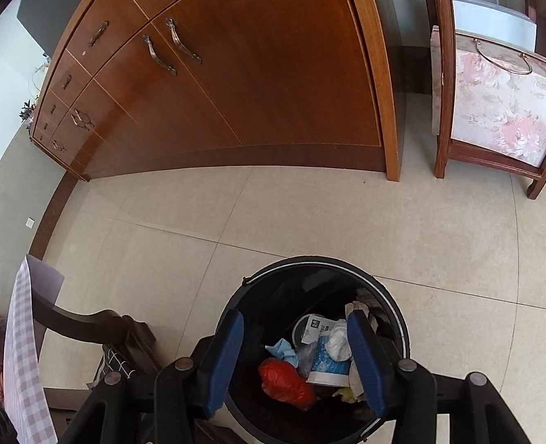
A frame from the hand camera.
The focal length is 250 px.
Let me know the depth of pixel (x=227, y=188).
approx. 81.3 centimeters
What's the as-the-crow-flies distance from pixel (x=483, y=335) to pixel (x=266, y=99)?
approx. 67.3 centimeters
Is pixel (x=465, y=246) nearer the camera than pixel (x=483, y=335), or is it the reverse?
pixel (x=483, y=335)
What's the depth to pixel (x=411, y=319)?
approx. 41.2 centimeters
Please verify whether the lens is less than 20 centimeters from pixel (x=266, y=99). (yes/no)
no
Of pixel (x=297, y=175) and pixel (x=497, y=326), which is a longer way from the camera?
pixel (x=297, y=175)
